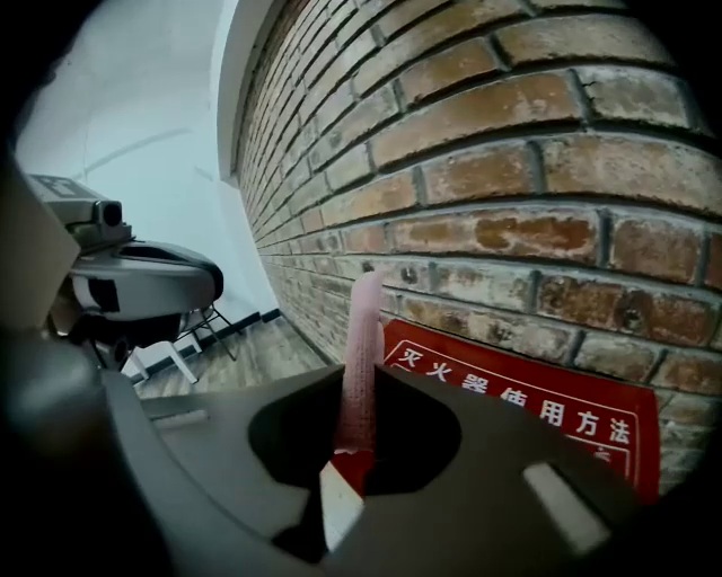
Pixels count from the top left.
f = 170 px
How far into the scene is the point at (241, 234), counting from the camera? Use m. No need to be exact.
1.35 metres, roughly.

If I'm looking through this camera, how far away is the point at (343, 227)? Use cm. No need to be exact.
It's 32 centimetres away.

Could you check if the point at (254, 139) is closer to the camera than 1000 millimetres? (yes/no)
Yes.

